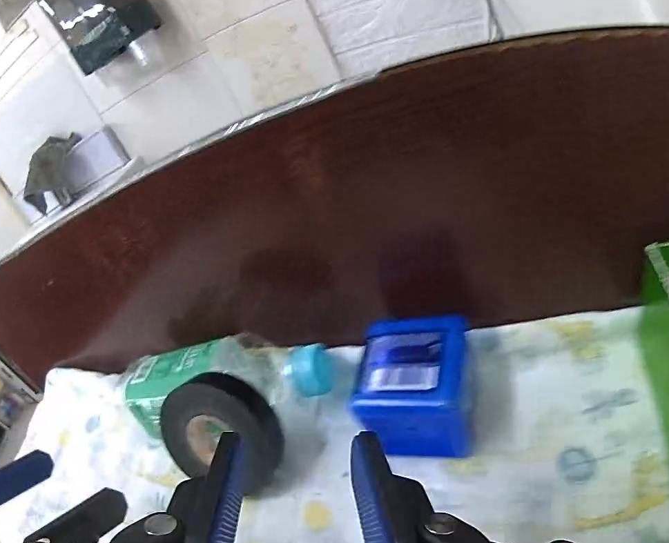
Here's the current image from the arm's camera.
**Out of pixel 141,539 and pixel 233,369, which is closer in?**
Pixel 141,539 is closest.

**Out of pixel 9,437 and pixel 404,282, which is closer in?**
Pixel 404,282 is closest.

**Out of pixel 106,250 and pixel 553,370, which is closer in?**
Pixel 553,370 is closest.

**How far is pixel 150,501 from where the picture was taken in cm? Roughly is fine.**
It's roughly 24 centimetres from the lens.

